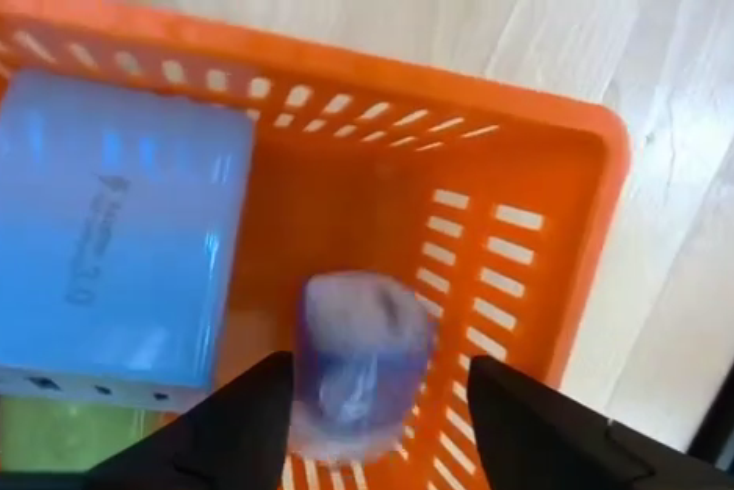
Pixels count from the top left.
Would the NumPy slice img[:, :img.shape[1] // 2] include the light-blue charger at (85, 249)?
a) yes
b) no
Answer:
a
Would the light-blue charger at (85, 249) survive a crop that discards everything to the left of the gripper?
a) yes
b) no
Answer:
b
